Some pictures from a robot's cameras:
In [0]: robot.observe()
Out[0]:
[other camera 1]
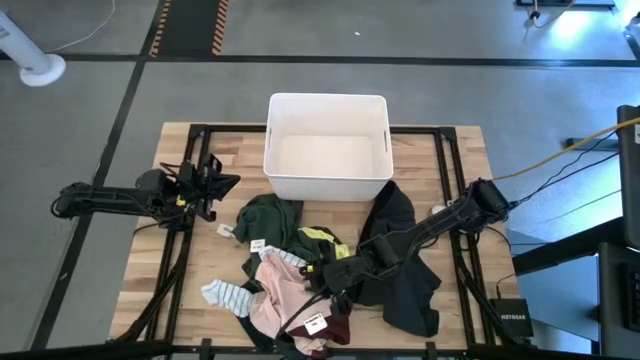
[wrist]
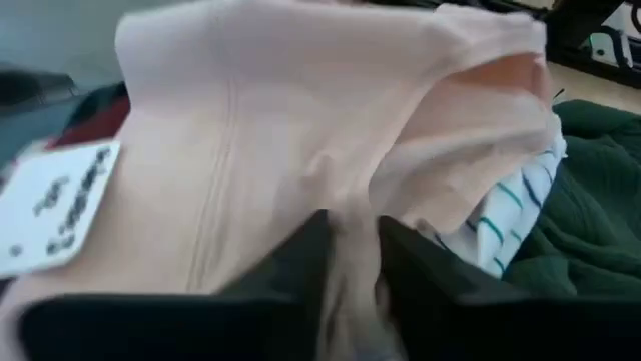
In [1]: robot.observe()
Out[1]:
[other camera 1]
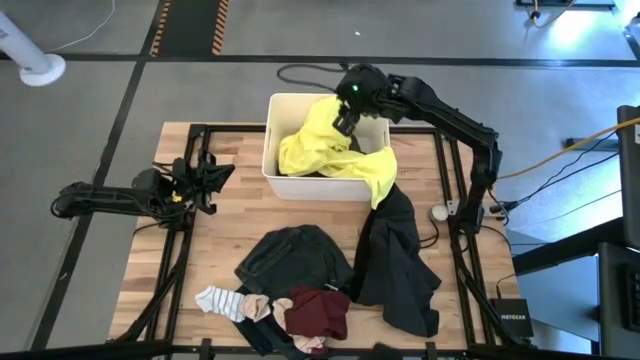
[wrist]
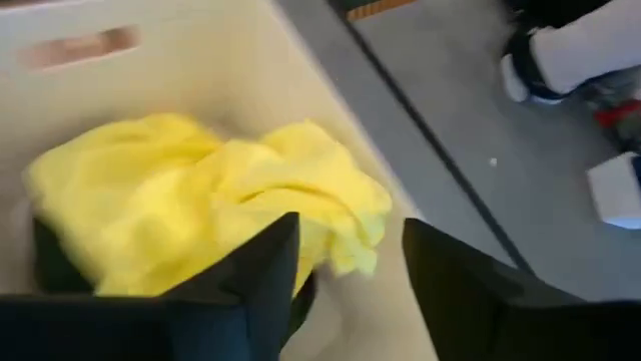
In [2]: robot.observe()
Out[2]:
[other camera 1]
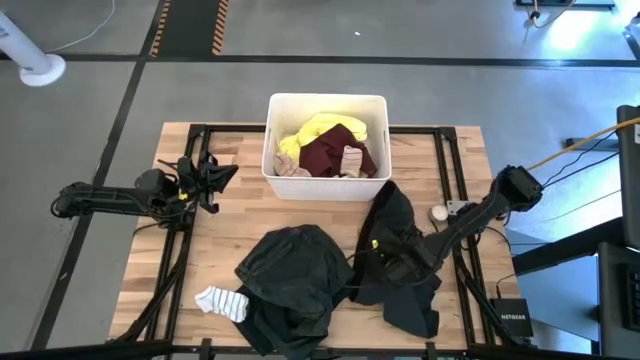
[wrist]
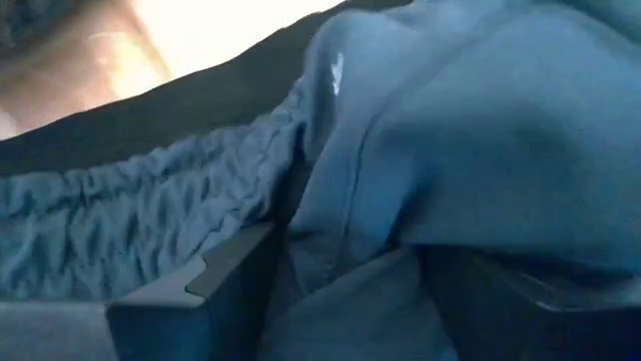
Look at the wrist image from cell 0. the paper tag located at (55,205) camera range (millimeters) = 88
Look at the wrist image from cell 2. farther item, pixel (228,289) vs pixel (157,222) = pixel (157,222)
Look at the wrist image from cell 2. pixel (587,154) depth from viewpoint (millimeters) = 74
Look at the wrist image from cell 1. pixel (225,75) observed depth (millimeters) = 360
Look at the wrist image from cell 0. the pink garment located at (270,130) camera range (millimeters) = 109
